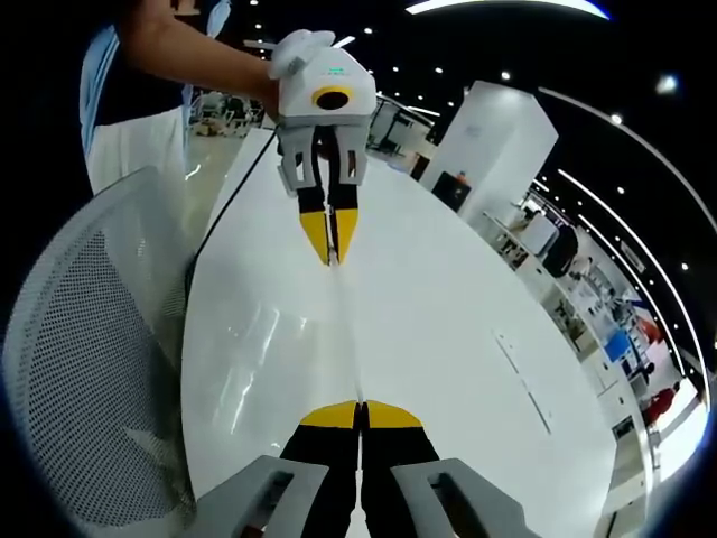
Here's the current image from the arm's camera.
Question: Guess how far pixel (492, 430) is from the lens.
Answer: 0.281m.

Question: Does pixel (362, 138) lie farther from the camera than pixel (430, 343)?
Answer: No.

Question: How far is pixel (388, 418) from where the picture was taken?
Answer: 0.087m.

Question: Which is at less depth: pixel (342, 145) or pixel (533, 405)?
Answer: Pixel (342, 145).

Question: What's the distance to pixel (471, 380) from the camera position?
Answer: 0.347m.

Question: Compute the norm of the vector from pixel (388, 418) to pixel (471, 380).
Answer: 0.331m.

